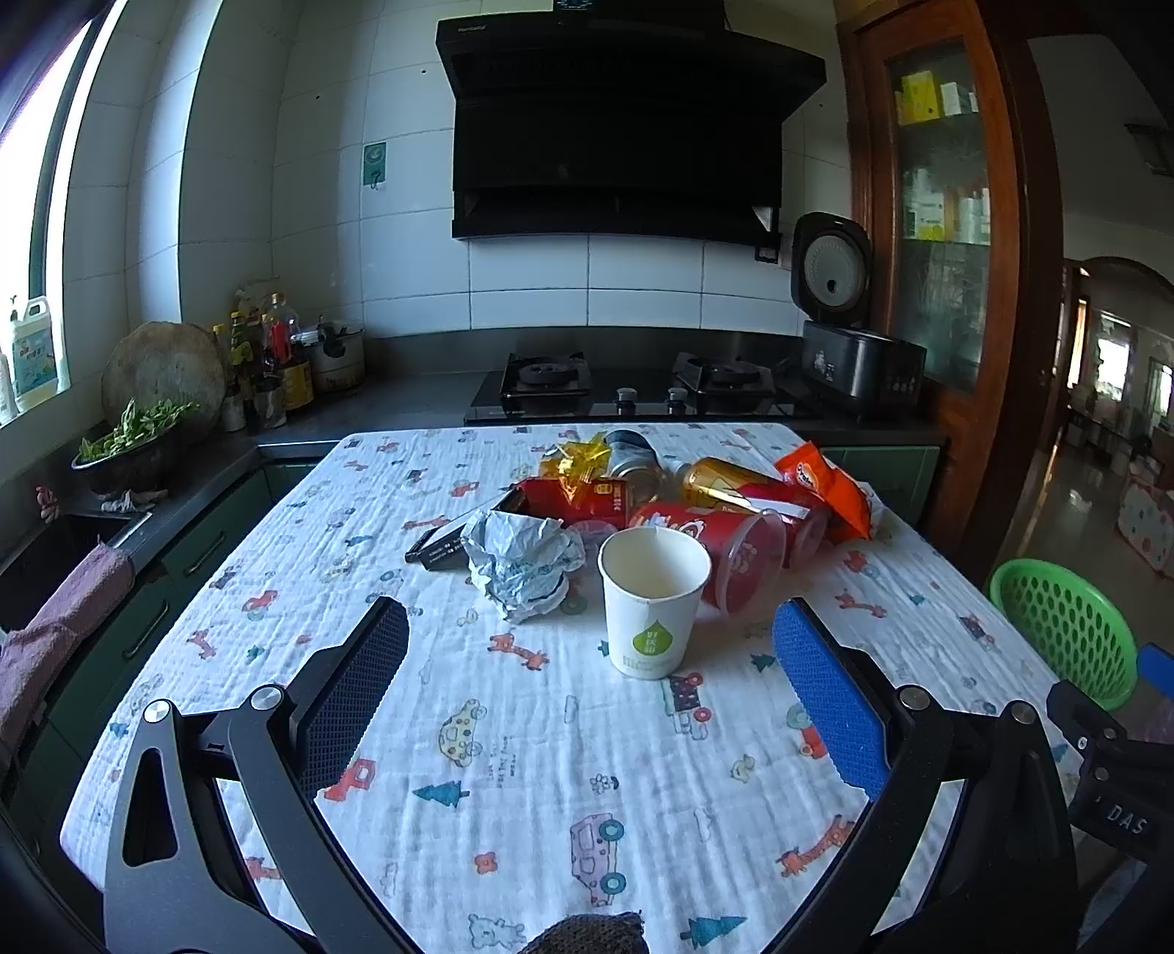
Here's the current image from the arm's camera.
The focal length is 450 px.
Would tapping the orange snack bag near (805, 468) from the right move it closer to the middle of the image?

yes

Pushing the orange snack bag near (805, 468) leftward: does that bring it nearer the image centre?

yes

